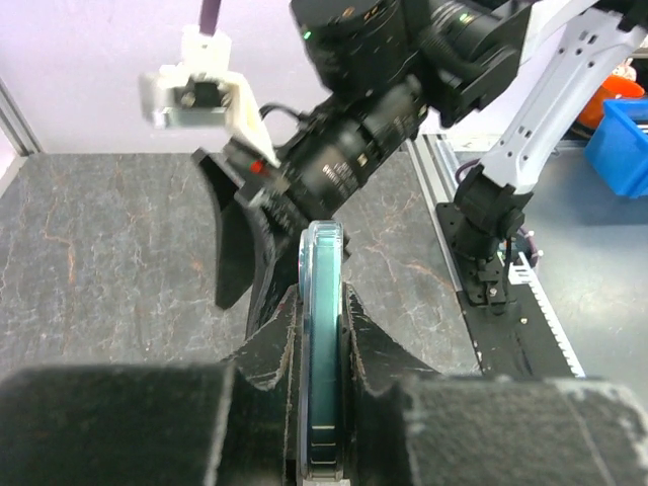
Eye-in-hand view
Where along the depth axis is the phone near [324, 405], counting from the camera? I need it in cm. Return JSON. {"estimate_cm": 10.2}
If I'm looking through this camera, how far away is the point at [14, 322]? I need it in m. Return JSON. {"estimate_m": 0.496}
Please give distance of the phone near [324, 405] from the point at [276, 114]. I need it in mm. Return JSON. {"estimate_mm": 707}
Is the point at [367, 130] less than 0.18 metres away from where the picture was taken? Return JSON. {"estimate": false}
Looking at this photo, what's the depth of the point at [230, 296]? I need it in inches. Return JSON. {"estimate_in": 12.2}
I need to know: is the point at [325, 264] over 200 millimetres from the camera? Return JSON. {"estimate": false}
